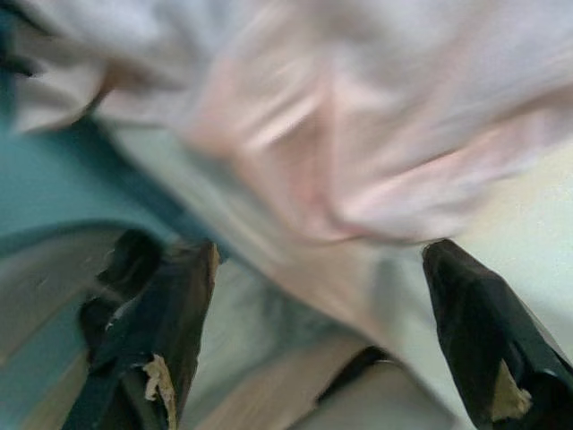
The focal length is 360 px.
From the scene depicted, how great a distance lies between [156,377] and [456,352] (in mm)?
67

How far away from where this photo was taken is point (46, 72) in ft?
0.936

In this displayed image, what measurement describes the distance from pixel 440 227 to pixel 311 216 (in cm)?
6.2

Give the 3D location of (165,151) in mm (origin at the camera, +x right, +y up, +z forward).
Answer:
(-92, 43, 275)

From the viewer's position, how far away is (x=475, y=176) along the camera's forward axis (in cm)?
12.1

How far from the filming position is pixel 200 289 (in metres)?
0.089

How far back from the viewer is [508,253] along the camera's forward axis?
126 mm

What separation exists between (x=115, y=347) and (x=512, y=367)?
71mm

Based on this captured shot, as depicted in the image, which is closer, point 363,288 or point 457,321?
point 457,321

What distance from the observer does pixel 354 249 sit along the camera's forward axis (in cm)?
17.4

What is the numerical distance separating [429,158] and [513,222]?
39mm

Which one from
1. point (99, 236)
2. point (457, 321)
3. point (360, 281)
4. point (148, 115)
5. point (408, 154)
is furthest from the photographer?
point (99, 236)

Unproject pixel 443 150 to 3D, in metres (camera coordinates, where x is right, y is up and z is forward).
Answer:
(0.049, 0.019, 0.115)

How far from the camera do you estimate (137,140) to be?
295 mm

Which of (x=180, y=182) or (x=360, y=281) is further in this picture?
(x=180, y=182)

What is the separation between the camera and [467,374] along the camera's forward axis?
0.263 ft

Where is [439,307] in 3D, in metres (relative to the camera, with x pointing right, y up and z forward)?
(0.040, -0.026, 0.095)

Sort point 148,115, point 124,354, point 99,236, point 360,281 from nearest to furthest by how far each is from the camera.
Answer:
point 124,354 < point 360,281 < point 148,115 < point 99,236

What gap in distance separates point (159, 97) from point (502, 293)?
23.7cm

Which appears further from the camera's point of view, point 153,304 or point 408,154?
point 408,154

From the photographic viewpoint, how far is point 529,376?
61mm

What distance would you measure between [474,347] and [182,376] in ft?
0.203

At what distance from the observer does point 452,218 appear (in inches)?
5.12
